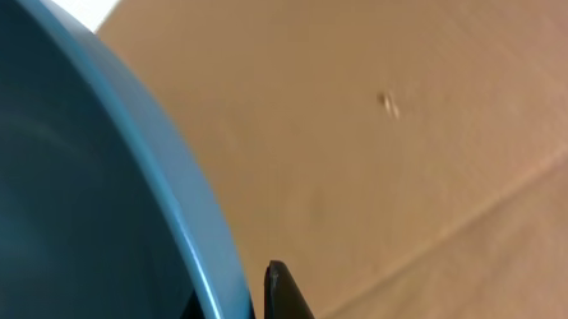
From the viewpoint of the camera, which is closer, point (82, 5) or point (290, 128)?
point (290, 128)

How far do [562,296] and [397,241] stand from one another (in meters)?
0.125

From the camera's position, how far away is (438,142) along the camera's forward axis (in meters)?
0.362

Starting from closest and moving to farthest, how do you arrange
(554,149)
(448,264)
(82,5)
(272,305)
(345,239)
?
1. (272,305)
2. (554,149)
3. (448,264)
4. (345,239)
5. (82,5)

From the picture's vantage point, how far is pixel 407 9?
0.364 meters

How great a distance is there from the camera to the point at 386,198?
0.380 m

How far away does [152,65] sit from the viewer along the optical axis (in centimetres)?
46.1

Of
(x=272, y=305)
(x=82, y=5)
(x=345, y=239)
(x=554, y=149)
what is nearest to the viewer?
(x=272, y=305)

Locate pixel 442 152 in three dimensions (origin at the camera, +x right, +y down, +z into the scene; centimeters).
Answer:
(13.3, -0.6, 36.1)

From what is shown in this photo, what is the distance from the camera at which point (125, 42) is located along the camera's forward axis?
474 millimetres

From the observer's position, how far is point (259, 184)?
1.386 feet

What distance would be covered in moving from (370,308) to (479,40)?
0.823 feet

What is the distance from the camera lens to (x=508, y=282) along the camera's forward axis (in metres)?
0.351

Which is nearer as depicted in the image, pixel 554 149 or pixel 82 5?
pixel 554 149

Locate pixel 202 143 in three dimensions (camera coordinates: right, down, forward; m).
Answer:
(-0.089, -0.017, 0.444)

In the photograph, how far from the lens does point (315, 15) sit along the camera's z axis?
392 mm

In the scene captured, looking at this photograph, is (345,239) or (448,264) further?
(345,239)

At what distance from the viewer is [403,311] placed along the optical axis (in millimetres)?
381

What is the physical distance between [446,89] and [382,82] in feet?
0.173

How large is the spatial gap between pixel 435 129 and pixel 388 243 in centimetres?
10.8

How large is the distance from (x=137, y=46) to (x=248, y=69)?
0.149 m

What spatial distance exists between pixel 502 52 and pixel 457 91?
1.70 inches

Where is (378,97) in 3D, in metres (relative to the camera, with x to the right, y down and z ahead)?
(0.083, -0.056, 0.377)
